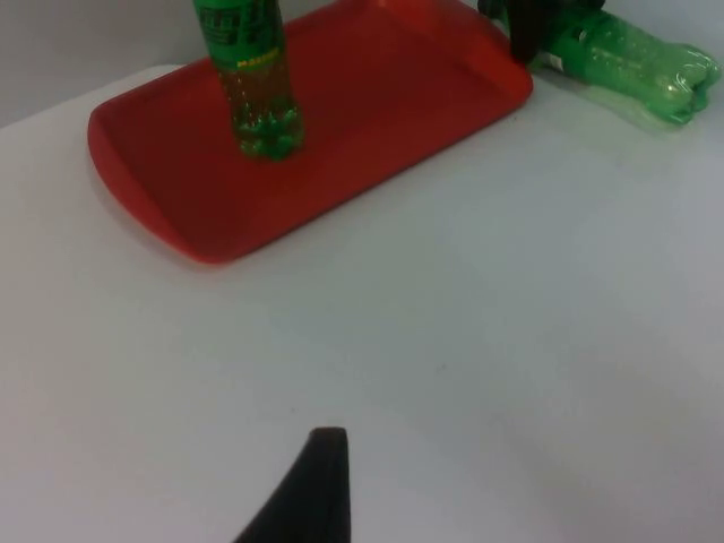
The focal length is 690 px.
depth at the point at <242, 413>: 0.454 metres
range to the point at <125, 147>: 0.624 metres
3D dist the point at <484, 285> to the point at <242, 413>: 0.193 metres
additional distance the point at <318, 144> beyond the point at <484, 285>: 0.115 metres
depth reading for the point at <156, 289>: 0.531 metres
